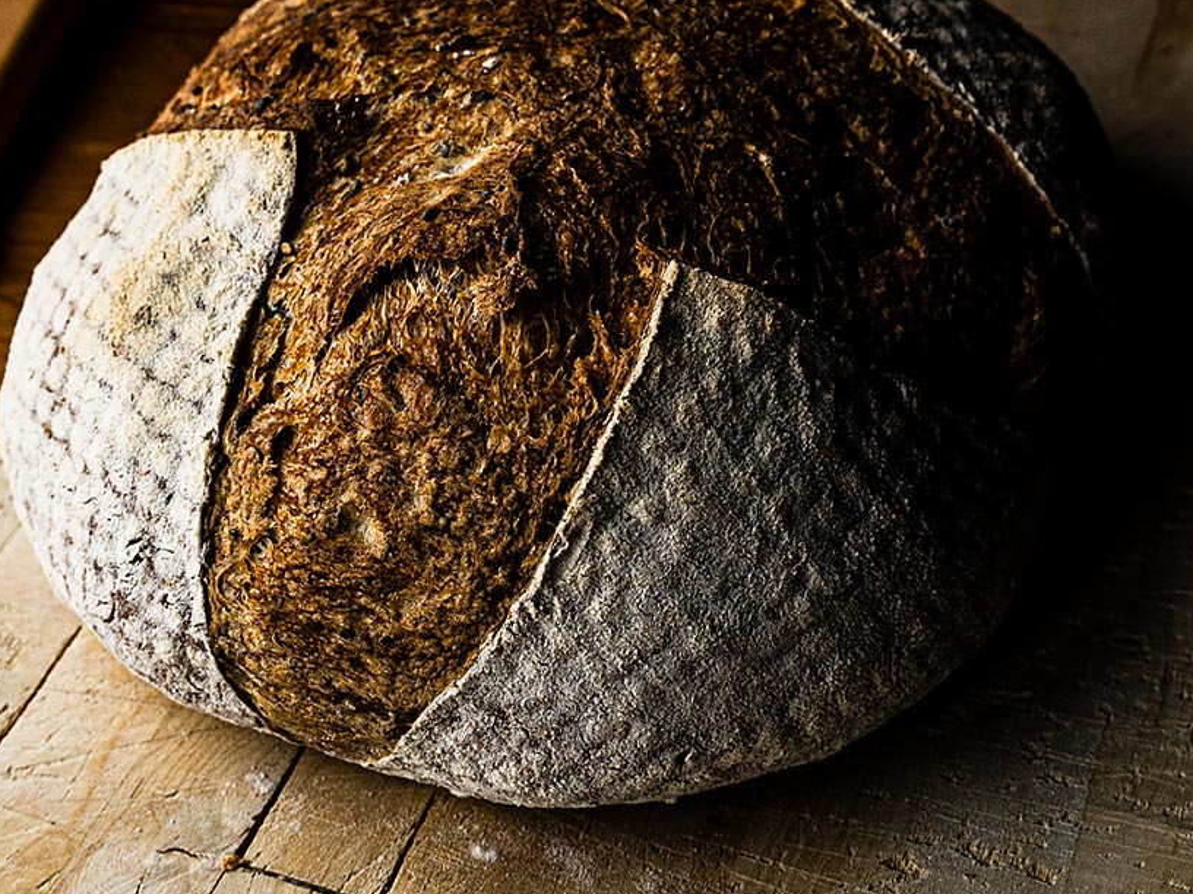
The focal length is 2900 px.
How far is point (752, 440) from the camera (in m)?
0.599
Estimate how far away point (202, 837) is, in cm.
64.3
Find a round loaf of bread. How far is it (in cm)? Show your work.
Location: (570, 348)
Endpoints: (18, 506), (1097, 199)
Apparent size = √((1097 − 18)² + (506 − 199)²) = 1122 px
Actual size ≈ 24.0 cm
Distance from the camera = focal length × actual size ÷ apparent size = 2900 × 24.0 ÷ 1122 = 62.0 cm
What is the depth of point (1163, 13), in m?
0.848
